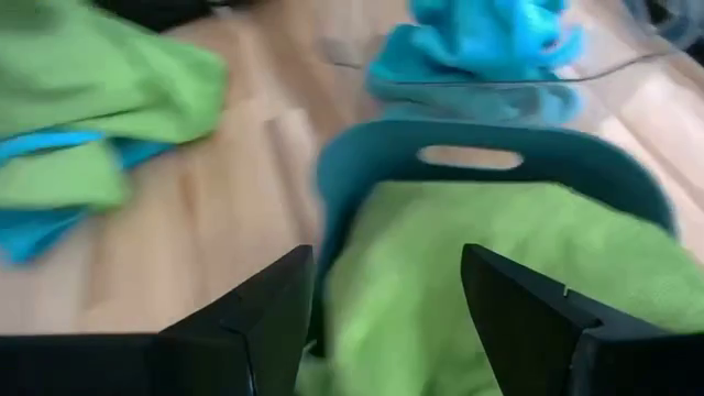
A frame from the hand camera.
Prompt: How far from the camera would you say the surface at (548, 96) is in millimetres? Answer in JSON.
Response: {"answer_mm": 295}

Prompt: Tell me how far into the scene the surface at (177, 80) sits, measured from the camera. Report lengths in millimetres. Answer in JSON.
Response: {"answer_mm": 389}

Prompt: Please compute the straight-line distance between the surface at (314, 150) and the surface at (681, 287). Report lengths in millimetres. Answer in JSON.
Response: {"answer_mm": 294}

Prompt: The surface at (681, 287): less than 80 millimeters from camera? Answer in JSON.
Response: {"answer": false}

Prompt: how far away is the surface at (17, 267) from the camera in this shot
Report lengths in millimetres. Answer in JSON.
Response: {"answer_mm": 361}

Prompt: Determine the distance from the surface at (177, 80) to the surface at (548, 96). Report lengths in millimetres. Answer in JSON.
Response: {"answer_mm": 372}

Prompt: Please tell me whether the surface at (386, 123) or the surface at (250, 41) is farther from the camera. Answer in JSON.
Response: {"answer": "surface at (250, 41)"}

